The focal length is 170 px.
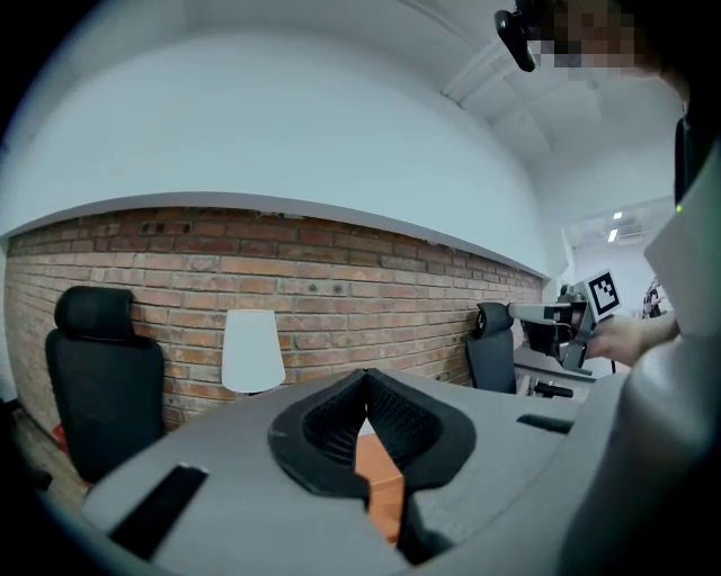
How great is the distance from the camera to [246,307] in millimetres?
471

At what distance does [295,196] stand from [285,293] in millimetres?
295

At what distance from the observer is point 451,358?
0.779 metres

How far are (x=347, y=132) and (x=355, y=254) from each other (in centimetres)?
45.8

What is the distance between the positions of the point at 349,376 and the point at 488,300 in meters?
1.176

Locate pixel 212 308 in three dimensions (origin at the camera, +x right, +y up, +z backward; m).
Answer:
(-0.463, -0.070, -0.429)

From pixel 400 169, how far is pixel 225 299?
75.3 centimetres

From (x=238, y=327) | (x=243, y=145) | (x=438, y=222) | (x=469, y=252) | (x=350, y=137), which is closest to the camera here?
(x=238, y=327)

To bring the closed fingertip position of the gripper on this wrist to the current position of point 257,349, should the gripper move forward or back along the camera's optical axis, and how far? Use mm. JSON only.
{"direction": "forward", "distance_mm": 220}

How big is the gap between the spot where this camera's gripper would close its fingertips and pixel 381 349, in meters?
0.562

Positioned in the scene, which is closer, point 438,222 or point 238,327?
point 238,327

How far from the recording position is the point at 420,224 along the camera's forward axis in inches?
22.43

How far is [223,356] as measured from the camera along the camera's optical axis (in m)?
0.311

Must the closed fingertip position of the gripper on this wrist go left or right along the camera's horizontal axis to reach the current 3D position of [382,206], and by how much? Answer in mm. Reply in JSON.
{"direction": "right", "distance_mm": 59}

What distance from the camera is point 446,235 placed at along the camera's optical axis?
0.635 m

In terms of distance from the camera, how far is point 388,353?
644 mm

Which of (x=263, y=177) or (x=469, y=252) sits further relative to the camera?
(x=469, y=252)

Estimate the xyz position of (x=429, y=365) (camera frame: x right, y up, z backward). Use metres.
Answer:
(0.318, -0.367, -0.721)

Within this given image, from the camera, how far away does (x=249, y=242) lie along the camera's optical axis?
485 mm

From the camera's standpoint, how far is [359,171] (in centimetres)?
49.1

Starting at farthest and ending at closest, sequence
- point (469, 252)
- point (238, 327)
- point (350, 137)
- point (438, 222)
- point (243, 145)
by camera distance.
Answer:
point (469, 252) → point (438, 222) → point (350, 137) → point (243, 145) → point (238, 327)

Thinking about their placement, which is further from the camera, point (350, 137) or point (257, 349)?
point (350, 137)

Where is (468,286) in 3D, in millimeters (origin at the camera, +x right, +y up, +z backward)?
(596, 1, -863)

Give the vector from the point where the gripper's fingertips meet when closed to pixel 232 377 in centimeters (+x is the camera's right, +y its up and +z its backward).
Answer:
(-28.7, -14.5, -18.2)

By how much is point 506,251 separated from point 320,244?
3.471 feet

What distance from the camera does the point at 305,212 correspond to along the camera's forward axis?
0.485m

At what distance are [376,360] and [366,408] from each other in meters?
0.566
